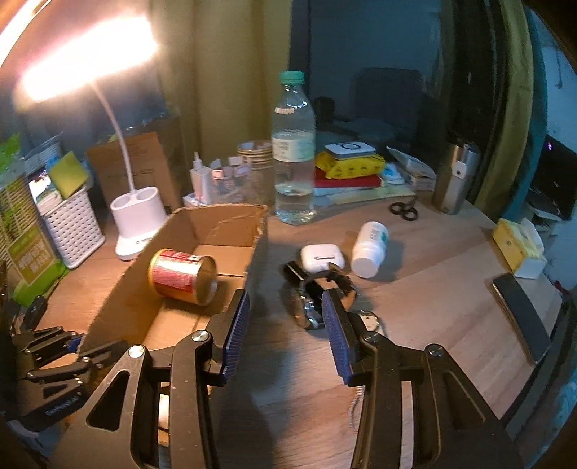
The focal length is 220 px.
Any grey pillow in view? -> No.
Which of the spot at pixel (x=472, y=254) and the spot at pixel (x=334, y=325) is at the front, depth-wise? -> The spot at pixel (x=334, y=325).
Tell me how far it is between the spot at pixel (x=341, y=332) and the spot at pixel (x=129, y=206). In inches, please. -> Roughly 13.7 in.
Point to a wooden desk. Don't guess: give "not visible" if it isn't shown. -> (x=433, y=310)
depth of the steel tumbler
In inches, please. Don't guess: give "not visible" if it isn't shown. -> Roughly 12.7 in.
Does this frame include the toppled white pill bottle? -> Yes.
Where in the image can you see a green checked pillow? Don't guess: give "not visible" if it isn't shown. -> not visible
